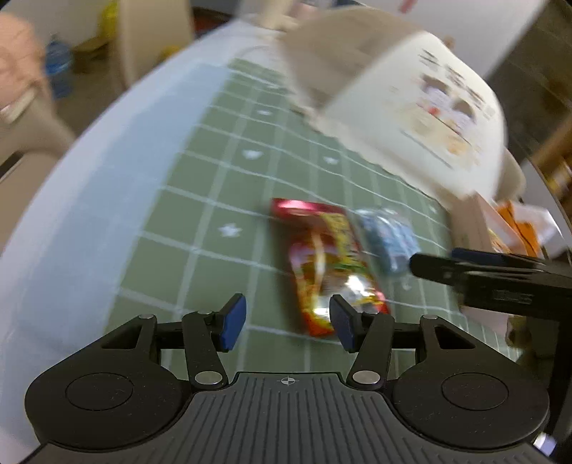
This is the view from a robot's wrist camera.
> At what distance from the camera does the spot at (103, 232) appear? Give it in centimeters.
Roughly 17 centimeters
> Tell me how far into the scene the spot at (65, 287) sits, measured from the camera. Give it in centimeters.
Roughly 14 centimeters
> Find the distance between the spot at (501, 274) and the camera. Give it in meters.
Roughly 0.12 meters
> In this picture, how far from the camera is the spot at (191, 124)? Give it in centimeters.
Roughly 27 centimeters
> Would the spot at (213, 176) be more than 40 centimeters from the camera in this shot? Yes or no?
No
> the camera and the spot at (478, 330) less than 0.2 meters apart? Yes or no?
No
